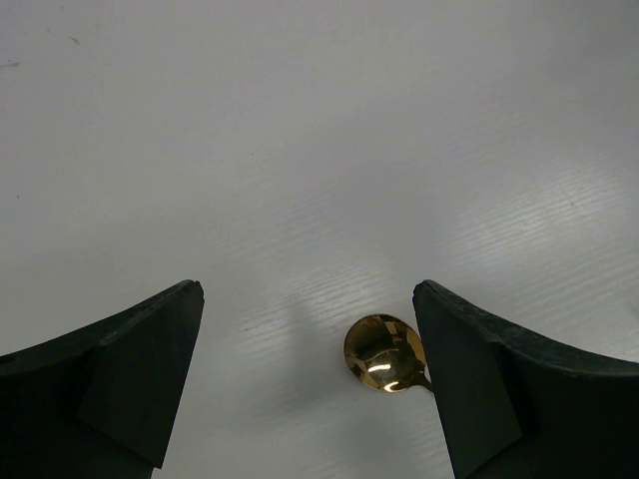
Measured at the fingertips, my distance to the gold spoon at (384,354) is 0.071 m.
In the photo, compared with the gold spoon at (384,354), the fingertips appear higher.
